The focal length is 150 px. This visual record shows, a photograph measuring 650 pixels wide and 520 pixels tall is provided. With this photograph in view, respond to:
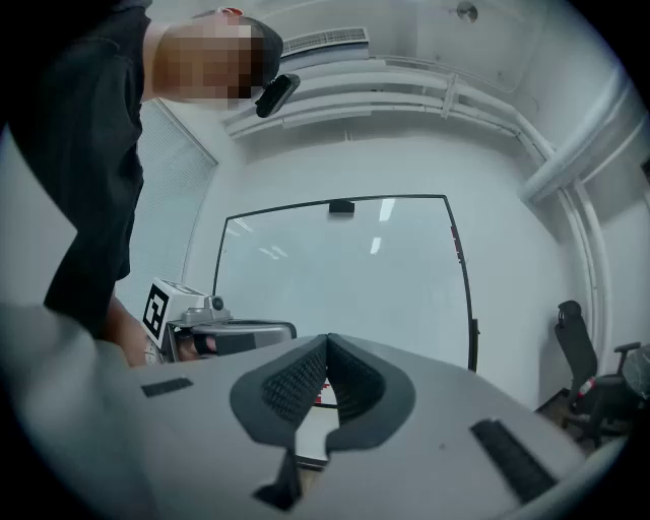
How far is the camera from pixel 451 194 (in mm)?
960

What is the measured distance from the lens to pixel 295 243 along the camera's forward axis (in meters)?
0.718

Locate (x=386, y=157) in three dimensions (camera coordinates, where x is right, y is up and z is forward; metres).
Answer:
(0.544, 0.907, 1.169)

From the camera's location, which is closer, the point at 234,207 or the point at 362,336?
the point at 362,336

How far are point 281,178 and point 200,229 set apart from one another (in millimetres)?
865

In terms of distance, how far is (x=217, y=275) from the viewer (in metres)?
0.772

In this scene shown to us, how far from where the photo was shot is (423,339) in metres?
0.505

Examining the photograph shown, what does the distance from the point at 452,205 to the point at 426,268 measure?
798 mm

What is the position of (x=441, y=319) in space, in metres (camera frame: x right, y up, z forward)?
(0.466, -0.241, 0.508)

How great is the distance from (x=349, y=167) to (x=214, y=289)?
137.1 centimetres

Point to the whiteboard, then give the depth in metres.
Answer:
[346,275], 0.630 metres

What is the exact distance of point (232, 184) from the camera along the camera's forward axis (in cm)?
137.6

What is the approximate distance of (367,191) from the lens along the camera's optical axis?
3.649ft

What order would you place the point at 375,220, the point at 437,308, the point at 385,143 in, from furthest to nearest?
1. the point at 385,143
2. the point at 375,220
3. the point at 437,308

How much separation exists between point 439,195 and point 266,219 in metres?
0.914

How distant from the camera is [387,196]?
2.250 feet

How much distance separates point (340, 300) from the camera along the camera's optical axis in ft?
1.997

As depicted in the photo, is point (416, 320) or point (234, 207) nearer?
point (416, 320)
